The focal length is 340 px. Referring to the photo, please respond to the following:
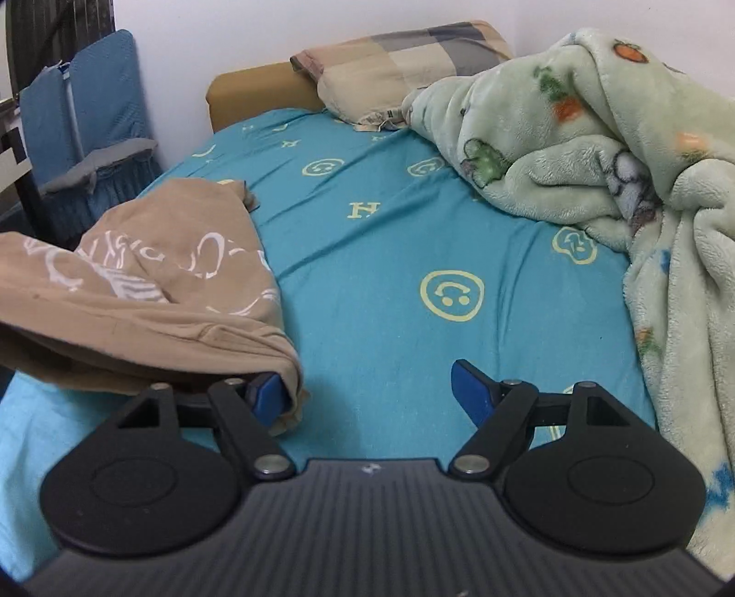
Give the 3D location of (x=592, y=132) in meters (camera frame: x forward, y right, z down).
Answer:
(0.331, 0.274, -0.193)

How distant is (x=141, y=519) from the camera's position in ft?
0.117

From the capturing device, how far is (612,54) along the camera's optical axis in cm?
26.2

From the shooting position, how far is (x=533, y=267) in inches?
13.71

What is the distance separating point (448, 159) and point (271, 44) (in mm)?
892

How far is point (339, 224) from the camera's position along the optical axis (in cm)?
41.8

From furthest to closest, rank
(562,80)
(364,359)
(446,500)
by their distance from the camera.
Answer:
(562,80)
(364,359)
(446,500)

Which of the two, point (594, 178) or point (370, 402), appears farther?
point (594, 178)

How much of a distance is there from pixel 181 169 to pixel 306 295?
1.799ft

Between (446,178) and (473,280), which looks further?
(446,178)

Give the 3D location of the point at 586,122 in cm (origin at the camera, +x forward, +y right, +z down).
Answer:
(33.4, 26.9, -20.6)

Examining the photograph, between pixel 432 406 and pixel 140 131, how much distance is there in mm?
1432

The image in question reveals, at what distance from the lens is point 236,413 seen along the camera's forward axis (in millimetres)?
74

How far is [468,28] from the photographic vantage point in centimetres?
85.2

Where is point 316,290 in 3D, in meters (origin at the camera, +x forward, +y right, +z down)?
(0.323, -0.054, 0.004)

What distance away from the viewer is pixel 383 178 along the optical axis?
0.537m

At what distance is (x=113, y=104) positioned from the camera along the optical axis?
90.7cm

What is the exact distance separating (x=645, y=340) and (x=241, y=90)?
1.182 meters

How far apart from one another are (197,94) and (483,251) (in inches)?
48.04

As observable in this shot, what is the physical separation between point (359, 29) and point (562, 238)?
102.6 cm

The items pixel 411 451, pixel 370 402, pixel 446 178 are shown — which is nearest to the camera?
pixel 411 451

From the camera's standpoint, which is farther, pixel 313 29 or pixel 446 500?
pixel 313 29

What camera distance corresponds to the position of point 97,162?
779mm
